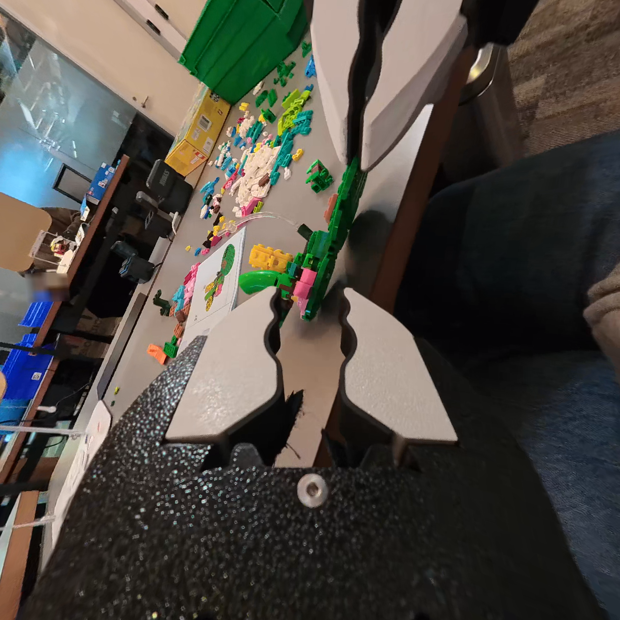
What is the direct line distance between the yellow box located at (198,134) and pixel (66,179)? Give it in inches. 89.8
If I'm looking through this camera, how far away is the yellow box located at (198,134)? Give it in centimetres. 60.7
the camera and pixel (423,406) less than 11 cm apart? Yes.
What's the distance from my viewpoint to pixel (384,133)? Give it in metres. 0.112
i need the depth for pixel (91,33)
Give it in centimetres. 290.5
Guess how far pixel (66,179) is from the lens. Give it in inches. 80.6
